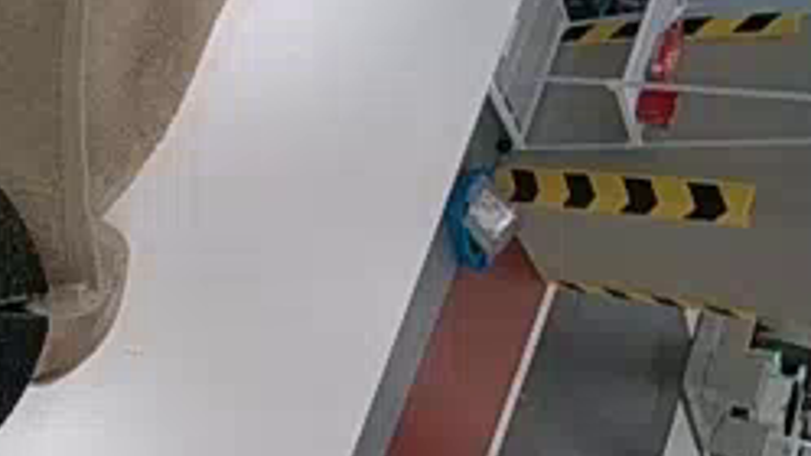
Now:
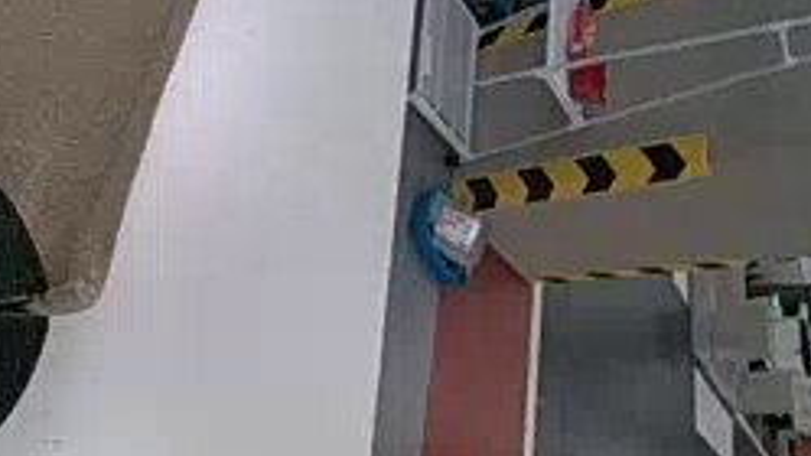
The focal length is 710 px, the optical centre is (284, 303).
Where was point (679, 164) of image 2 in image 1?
[719, 208]
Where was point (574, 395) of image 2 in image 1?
[556, 398]
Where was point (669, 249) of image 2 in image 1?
[686, 284]
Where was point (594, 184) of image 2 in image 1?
[634, 205]
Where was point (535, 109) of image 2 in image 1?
[599, 117]
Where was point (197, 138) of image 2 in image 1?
[295, 123]
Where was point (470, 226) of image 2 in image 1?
[504, 215]
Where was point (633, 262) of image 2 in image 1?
[650, 289]
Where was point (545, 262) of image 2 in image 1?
[565, 267]
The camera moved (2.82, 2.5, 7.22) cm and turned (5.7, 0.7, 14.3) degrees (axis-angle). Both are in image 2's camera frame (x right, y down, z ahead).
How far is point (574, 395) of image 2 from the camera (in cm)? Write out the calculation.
In image 1: (556, 398)
Lens distortion: small
With the camera's turn undone = (556, 398) rotated by (-5.7, -0.7, -14.3) degrees = (574, 399)
Disparity in y = 399 − 395 = 4 px, too small to triangulate
Depth ≈ 345.0 cm
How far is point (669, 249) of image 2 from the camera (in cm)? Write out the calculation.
In image 1: (686, 284)
Lens distortion: small
With the camera's turn undone = (686, 284) rotated by (-5.7, -0.7, -14.3) degrees = (665, 257)
Disparity in y = 257 − 249 = 8 px, too small to triangulate
Depth ≈ 251.3 cm
